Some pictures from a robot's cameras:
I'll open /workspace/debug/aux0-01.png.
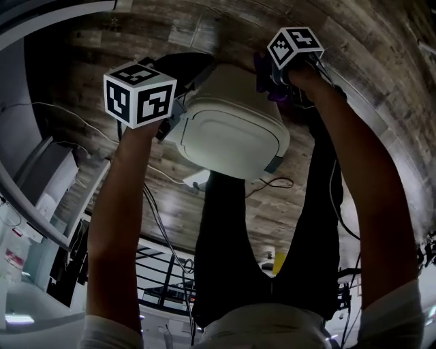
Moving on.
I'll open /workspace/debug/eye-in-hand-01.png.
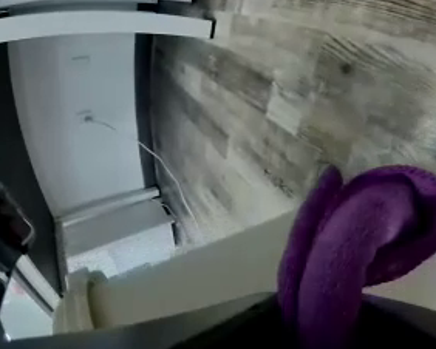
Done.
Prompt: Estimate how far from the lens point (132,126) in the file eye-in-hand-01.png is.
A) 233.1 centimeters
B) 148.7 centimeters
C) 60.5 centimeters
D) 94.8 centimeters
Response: B

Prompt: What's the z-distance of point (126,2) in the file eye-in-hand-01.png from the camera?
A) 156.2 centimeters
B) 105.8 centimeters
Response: B

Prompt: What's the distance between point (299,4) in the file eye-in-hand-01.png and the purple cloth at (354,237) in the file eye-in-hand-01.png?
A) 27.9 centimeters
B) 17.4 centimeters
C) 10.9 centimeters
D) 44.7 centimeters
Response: D

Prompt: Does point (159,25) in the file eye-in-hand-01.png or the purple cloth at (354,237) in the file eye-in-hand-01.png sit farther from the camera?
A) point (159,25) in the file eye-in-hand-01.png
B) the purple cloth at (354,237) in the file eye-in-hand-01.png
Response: A

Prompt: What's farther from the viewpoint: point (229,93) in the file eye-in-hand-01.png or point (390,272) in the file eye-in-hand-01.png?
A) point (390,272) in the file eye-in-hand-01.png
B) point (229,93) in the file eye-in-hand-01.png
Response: B

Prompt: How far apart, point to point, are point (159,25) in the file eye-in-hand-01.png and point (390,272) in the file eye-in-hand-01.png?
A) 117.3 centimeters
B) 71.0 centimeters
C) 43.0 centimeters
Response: B

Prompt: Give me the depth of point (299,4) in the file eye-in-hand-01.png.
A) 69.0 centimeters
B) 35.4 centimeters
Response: B

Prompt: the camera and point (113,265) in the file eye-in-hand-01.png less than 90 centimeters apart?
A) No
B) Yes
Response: A

